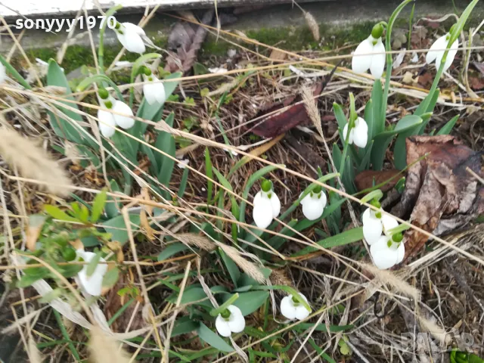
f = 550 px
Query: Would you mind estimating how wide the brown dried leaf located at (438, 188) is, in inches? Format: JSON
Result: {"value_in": 1.7}
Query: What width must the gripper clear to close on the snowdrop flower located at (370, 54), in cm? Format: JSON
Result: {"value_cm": 1.6}
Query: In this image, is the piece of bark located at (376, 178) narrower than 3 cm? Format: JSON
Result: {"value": true}
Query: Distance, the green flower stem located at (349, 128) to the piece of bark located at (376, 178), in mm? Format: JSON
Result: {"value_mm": 50}
